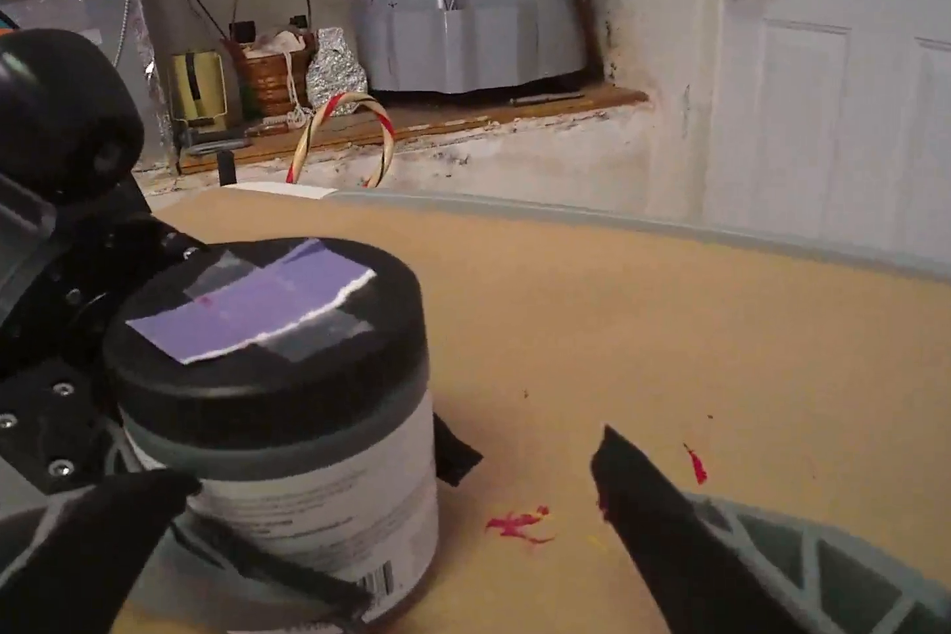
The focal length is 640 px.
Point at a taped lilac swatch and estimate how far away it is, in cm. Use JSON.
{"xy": [294, 291], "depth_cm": 14.2}
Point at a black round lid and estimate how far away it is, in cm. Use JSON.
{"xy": [242, 399], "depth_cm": 11.4}
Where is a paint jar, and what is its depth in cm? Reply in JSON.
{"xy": [300, 431], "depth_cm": 11.8}
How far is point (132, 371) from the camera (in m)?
0.121
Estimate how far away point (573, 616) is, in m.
0.153
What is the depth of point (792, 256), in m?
0.306
